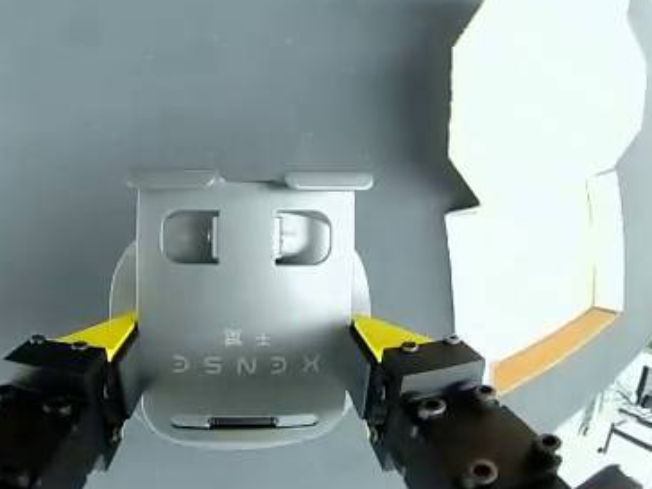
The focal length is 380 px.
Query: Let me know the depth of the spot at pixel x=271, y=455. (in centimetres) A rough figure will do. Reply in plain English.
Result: The camera sees the spot at pixel x=271, y=455 at a depth of 25 cm.
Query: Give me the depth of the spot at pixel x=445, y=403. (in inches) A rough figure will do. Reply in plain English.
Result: The distance from the camera to the spot at pixel x=445, y=403 is 3 in.
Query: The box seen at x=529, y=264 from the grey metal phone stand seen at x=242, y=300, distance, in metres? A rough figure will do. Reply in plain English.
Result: The distance of the box seen at x=529, y=264 from the grey metal phone stand seen at x=242, y=300 is about 0.28 m.
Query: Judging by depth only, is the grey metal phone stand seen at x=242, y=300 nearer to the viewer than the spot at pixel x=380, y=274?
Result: Yes.
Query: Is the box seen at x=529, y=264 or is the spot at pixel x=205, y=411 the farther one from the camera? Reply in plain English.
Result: When the box seen at x=529, y=264 and the spot at pixel x=205, y=411 are compared by camera distance, the farther is the box seen at x=529, y=264.
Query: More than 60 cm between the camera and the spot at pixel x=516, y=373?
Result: No.
